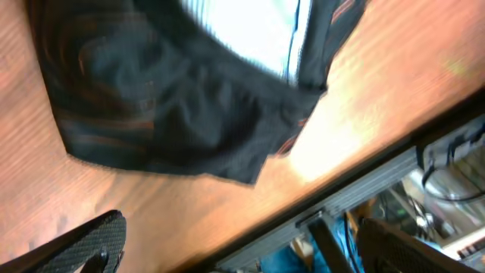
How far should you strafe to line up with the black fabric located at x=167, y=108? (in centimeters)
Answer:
left by 5.2
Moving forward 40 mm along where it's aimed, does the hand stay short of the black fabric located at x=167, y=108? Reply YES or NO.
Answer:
YES.
